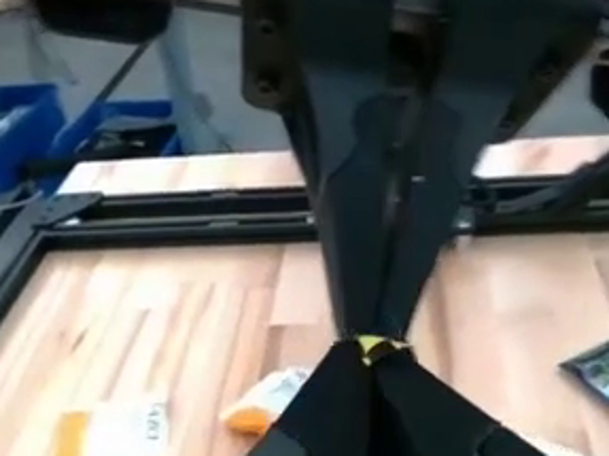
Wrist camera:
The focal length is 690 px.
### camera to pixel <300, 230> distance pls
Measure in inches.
26

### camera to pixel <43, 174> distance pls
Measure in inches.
99

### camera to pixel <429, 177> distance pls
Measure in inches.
5

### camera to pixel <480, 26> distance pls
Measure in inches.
5

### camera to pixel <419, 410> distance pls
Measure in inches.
3

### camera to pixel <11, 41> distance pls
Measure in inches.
142

